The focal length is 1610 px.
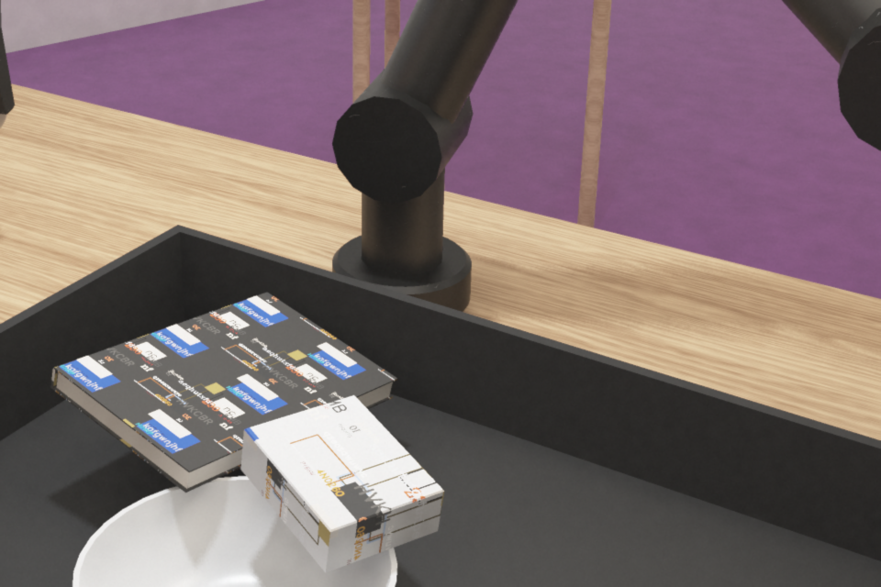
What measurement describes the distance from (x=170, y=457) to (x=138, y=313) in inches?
9.09

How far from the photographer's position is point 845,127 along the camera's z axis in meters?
3.17

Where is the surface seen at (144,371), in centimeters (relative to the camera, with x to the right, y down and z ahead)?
(-17.3, 4.5, 93.7)

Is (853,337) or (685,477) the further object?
(853,337)

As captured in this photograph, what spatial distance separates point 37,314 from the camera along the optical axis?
99.4 cm

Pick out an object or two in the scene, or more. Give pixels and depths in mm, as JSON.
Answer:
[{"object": "box", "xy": [340, 482], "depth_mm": 829}]

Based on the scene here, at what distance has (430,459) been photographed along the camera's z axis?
99.0cm

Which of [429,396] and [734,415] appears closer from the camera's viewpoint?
[734,415]

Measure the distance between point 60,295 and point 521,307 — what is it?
33.9cm

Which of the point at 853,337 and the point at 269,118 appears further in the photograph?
the point at 269,118

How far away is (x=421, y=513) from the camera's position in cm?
83.4

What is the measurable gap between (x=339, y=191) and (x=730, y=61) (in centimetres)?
229.8

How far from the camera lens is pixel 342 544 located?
0.81 metres

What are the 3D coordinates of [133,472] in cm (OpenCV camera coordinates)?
(-18.5, 10.8, 96.8)

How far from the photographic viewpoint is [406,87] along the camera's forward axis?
1071mm

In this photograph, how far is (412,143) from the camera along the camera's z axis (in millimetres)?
1073

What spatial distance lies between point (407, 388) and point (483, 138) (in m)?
2.06

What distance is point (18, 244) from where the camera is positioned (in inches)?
48.93
